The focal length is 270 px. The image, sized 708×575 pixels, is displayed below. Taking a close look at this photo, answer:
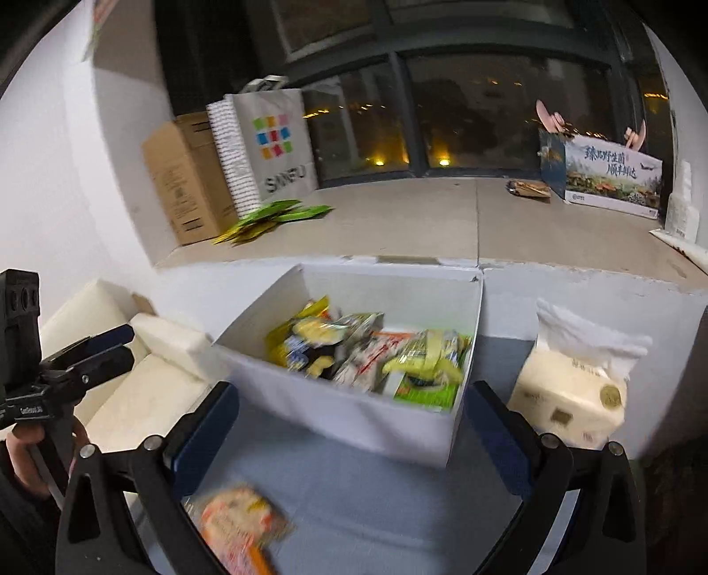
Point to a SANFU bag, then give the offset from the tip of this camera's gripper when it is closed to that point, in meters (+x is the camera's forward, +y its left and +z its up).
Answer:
[270,146], offset (0.557, 0.234, 0.511)

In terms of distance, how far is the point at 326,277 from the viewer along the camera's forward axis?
0.420 metres

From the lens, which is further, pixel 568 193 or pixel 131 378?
pixel 131 378

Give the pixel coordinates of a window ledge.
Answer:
(443, 230)

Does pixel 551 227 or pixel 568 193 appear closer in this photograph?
pixel 551 227

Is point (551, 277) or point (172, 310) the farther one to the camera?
point (172, 310)

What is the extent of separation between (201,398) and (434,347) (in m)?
0.787

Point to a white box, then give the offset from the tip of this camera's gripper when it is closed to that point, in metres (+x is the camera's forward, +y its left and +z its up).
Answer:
(354, 416), offset (0.097, -0.004, -0.061)

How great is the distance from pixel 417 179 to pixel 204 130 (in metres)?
0.635

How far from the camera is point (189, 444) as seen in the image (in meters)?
0.065

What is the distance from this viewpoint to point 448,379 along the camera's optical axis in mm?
284

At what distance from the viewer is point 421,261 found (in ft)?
1.130

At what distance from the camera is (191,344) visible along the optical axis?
0.739 m

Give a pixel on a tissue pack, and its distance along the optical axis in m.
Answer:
[575, 389], 0.181 m

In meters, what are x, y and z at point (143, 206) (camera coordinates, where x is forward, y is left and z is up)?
(0.634, 0.647, 0.313)

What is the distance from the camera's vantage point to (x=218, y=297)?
60.9 centimetres

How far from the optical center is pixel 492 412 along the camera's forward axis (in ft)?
0.263

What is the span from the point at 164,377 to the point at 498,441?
3.582ft

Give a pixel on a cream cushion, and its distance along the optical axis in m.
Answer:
(133, 385), 0.825 m

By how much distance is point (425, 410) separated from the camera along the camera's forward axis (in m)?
0.176

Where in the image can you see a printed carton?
[606, 177]

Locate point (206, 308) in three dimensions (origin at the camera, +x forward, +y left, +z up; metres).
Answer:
(0.672, 0.389, -0.006)

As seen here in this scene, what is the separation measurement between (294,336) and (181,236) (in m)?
0.701
